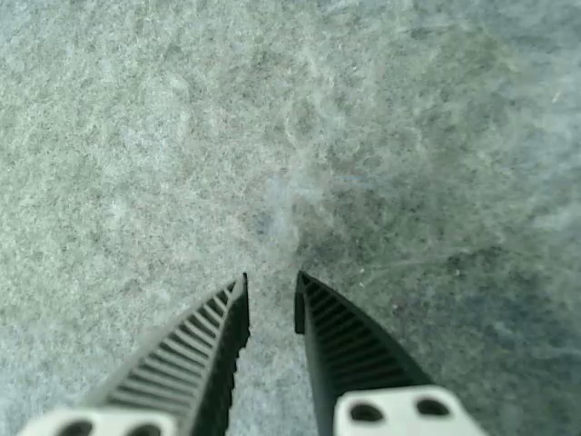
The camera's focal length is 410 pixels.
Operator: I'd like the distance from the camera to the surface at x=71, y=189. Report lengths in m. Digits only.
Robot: 0.187
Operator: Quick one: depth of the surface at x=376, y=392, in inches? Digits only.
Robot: 2.9
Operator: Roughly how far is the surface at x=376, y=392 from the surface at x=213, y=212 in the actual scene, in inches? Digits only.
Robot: 4.0
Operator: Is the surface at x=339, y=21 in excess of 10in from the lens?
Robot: No.
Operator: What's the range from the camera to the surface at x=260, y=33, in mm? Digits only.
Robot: 160
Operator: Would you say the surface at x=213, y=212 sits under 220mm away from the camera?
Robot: Yes.
